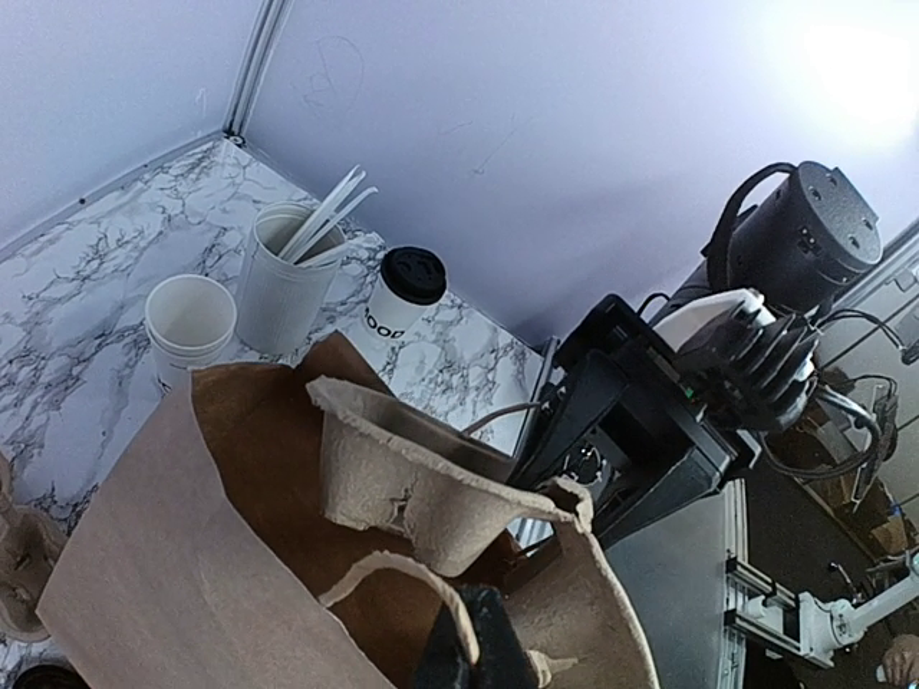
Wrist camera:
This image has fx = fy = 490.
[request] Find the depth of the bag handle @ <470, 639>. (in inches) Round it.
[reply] Approx. 3 in.
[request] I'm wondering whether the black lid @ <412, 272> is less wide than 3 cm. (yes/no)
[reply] No.
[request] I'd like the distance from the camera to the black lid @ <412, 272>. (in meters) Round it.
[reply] Approx. 0.59 m.
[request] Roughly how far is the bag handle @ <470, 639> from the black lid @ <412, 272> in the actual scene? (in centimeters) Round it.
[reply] Approx. 54 cm.
